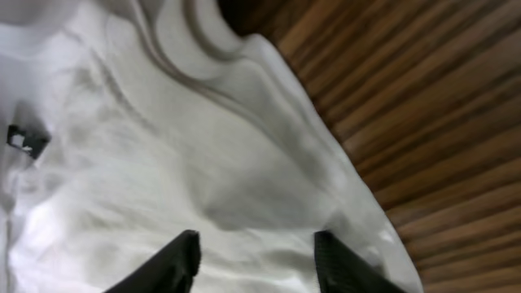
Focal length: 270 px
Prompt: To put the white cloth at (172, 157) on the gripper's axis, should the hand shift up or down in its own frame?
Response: Up.

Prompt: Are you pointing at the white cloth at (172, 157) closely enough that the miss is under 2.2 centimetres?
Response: No.

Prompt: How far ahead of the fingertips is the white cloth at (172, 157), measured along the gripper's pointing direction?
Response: About 0.8 centimetres.

